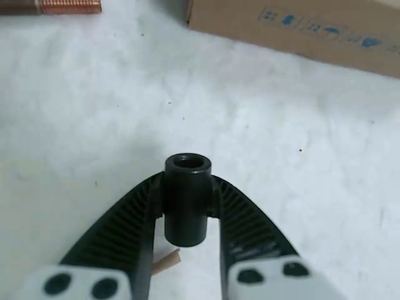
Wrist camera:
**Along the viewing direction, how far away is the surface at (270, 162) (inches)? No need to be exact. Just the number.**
6

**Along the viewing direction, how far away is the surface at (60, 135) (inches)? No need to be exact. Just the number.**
5

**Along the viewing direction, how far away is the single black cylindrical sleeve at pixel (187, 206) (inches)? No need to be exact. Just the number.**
5

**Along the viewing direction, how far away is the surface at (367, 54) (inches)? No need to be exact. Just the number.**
6

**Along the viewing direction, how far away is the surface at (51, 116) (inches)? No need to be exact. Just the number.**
5

